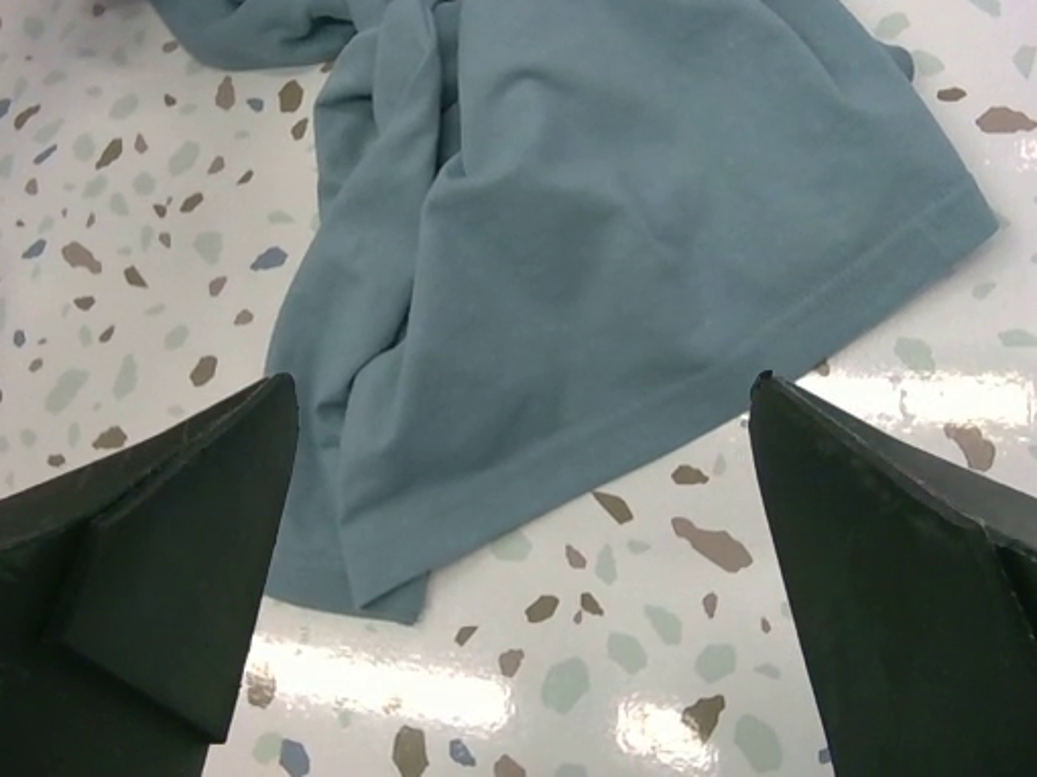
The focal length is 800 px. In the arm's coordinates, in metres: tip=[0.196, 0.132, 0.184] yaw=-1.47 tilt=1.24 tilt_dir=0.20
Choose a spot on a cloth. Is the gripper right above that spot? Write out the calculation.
Cloth: at (627, 171)
Spot straight below the gripper: (652, 496)
Error right in the image: about 0.005 m (measured in the arm's xy plane; from this camera angle, the point appears left of the landing spot)
Error up in the image: about 0.109 m
Image right, in the arm's axes = (cos(yaw), sin(yaw)) = (cos(-1.47), sin(-1.47)) = (0.101, -0.995)
Image up, in the arm's axes = (-sin(yaw), cos(yaw)) = (0.995, 0.101)
Move = error right * image right + error up * image up = 0.005 * (0.101, -0.995) + 0.109 * (0.995, 0.101) = (0.109, 0.006) m
Target = tip + move = (0.196, 0.132) + (0.109, 0.006) = (0.305, 0.138) m
Distance to move = sqrt(0.109^2 + 0.006^2) = 0.109 m
Lined up (within 0.02 m)? 0.109 >= 0.02, so no
